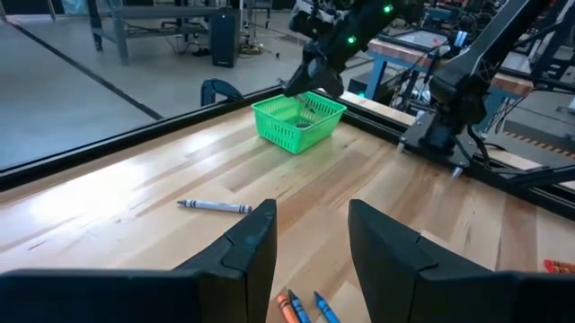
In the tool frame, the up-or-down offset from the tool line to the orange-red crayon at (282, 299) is 159mm down.
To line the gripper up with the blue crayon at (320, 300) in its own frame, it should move 19mm right and 163mm down.
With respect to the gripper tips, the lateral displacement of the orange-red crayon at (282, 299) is 17mm left.
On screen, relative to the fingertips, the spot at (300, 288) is lower.
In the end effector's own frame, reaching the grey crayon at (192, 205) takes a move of 131mm left, 116mm down and 224mm forward.
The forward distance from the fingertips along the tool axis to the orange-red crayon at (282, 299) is 118mm.
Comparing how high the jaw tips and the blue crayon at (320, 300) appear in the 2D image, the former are higher.
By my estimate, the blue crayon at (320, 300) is 278mm from the camera.
